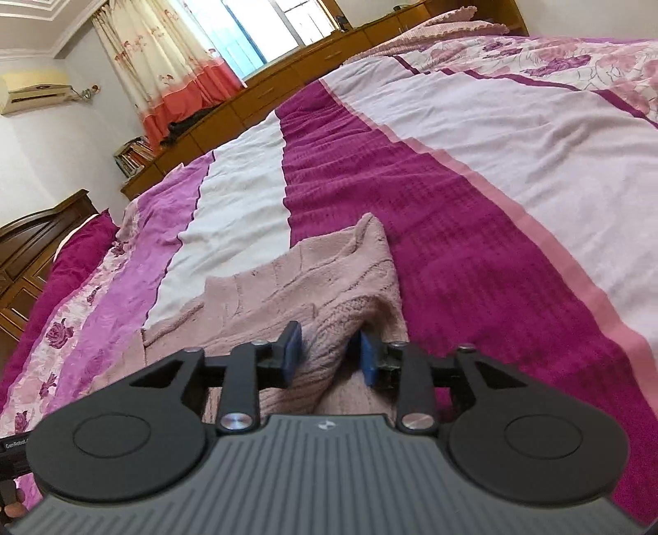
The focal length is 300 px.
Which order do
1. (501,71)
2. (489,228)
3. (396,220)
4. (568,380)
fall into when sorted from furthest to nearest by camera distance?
(501,71)
(396,220)
(489,228)
(568,380)

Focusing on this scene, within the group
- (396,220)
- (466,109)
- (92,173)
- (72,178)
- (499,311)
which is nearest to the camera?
(499,311)

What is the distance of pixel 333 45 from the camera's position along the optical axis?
6.244ft

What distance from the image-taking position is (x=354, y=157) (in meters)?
0.412

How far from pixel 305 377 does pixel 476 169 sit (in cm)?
21.6

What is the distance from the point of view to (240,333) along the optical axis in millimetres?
237

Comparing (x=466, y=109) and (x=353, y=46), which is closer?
(x=466, y=109)

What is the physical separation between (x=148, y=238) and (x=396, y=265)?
876 millimetres

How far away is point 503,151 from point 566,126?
73 millimetres

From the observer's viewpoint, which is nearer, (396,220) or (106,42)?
(396,220)

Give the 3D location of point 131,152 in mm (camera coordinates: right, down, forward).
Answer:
(-1741, -921, 2214)

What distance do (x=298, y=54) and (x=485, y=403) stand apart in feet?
8.393

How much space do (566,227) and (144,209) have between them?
127.2 centimetres

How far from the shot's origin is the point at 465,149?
0.866ft

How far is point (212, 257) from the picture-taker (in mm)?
413

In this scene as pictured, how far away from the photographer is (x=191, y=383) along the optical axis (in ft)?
0.232

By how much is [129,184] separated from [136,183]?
76mm

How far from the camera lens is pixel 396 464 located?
44 millimetres

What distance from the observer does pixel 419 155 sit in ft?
0.997

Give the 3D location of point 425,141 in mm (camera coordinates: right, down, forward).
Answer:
(113, -134, 328)

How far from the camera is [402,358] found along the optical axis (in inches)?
3.55

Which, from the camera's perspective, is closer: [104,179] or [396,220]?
[396,220]

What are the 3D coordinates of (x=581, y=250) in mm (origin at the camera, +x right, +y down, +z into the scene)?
(143, -4, 129)
